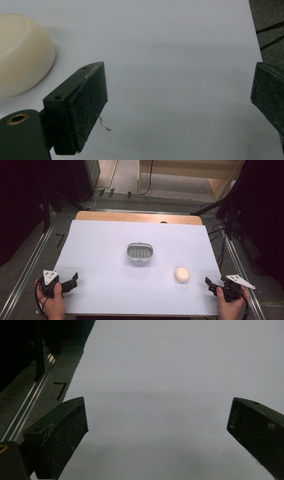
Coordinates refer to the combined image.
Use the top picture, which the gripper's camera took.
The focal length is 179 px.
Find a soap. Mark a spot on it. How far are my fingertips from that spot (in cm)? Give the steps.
Where the fingertips would meet: pixel (178, 71), depth: about 11.2 cm
Soap: pixel (16, 59), depth: about 12.2 cm
Ahead = object depth - fingertip depth = 12.2 - 11.2 = 1.0 cm
Right of the fingertips: about -11.1 cm
Down from the fingertips: about -0.8 cm
Total distance = sqrt(ahead^2 + right^2 + down^2) = sqrt(1.0^2 + (-11.1)^2 + (-0.8)^2) = 11.2 cm
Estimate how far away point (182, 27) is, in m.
0.16
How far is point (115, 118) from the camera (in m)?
0.12
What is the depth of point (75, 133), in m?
0.06
